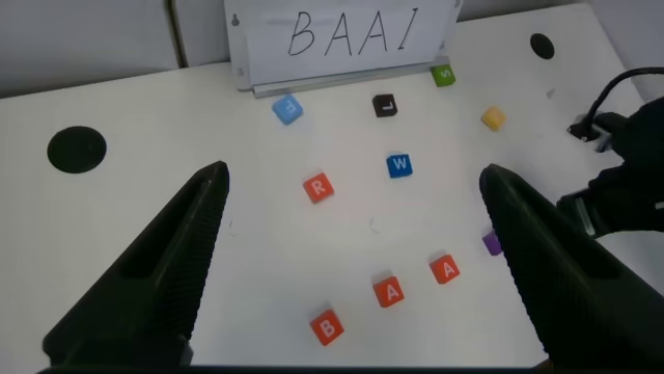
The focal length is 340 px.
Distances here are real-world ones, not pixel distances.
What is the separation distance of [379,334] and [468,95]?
1.345 feet

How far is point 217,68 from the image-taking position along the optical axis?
46.0 cm

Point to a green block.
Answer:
[442, 76]

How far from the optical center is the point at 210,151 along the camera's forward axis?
0.428m

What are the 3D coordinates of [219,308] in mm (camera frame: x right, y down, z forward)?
(-121, 140, 382)

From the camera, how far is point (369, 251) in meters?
0.447

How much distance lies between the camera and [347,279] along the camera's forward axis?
42.9 cm

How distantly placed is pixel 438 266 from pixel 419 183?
0.121 metres

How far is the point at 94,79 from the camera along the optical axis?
41.7cm

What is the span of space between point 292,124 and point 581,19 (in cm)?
70.1

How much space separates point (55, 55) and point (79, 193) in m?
0.156

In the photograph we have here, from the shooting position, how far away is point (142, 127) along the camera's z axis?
41.4 cm

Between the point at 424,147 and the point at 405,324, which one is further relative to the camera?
the point at 424,147

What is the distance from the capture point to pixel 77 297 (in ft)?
1.147

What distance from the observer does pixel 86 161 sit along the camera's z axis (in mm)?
387

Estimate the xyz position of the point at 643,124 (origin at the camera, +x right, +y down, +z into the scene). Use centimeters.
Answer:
(27.0, -5.2, 28.2)

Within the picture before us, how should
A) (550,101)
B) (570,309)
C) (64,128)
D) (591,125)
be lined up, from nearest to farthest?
(570,309)
(591,125)
(64,128)
(550,101)
